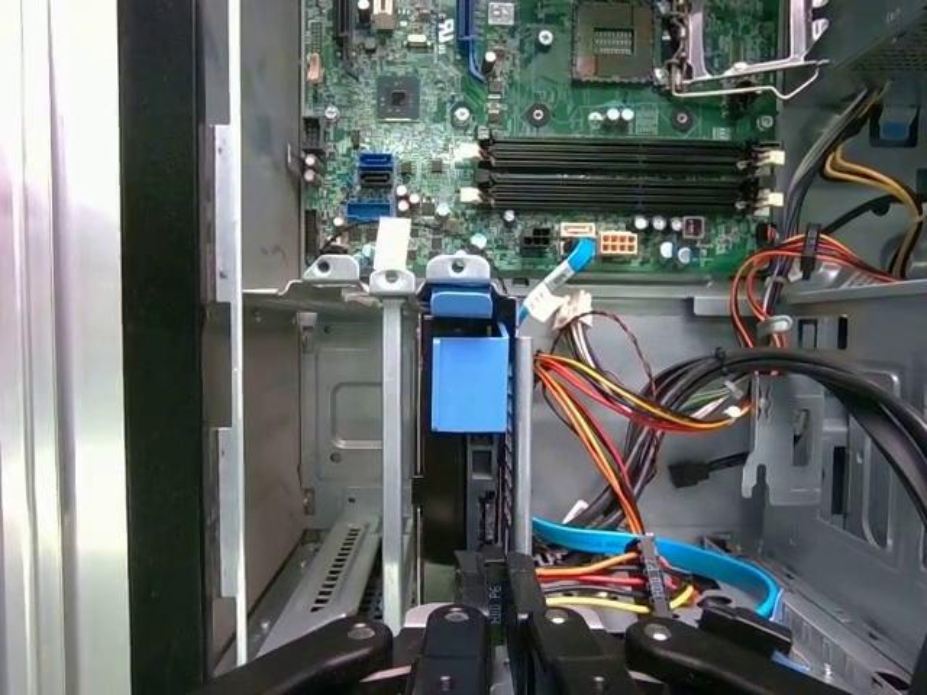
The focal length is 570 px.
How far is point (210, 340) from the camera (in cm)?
14.6
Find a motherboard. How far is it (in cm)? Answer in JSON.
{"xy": [519, 126], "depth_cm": 29.7}
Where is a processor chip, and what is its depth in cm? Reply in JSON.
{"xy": [613, 32], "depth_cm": 29.6}
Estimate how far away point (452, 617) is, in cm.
11.1
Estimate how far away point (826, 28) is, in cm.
27.1
